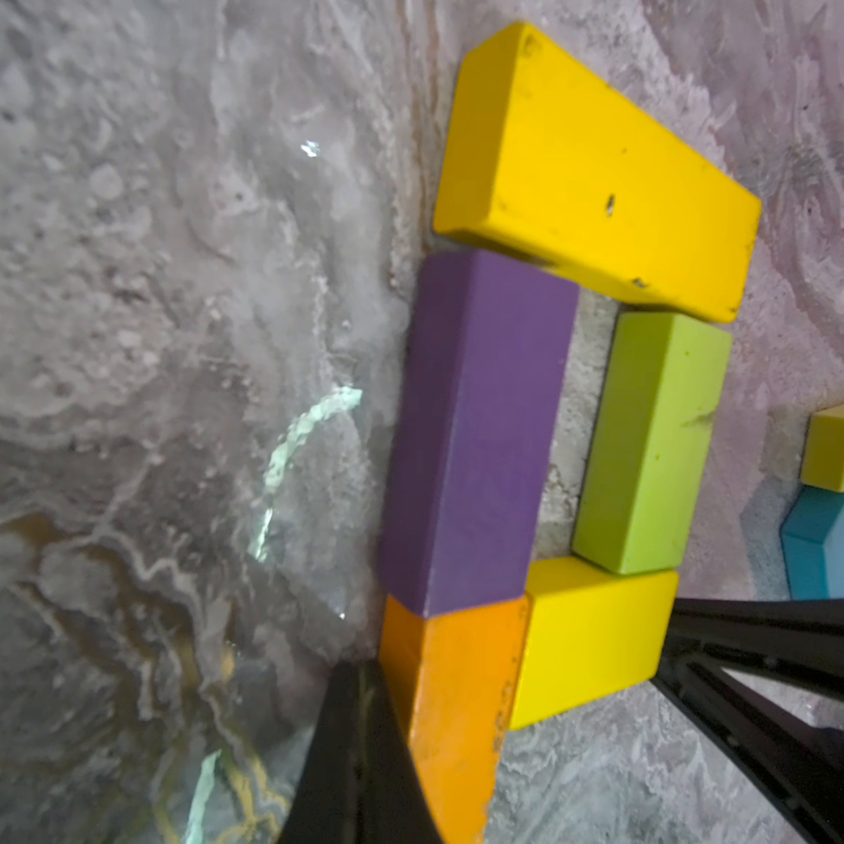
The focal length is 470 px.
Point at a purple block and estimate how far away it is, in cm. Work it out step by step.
Position in the image: (492, 323)
Endpoints: (444, 612), (503, 256)
Size in pixels = √((503 - 444)² + (612 - 256)²) = 361 px
True size ≈ 6.0 cm
Depth = focal length · true size / size in pixels = 470 · 6.0 / 361 = 7.8 cm
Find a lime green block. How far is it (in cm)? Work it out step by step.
Position in the image: (670, 353)
Endpoints: (621, 573), (678, 314)
Size in pixels = √((678 - 621)² + (573 - 314)²) = 265 px
True size ≈ 5.9 cm
Depth = focal length · true size / size in pixels = 470 · 5.9 / 265 = 10.5 cm
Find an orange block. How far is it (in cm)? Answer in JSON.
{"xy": [450, 657], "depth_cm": 9.1}
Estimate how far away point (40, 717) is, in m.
0.07
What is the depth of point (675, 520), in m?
0.12
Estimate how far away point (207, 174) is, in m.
0.07
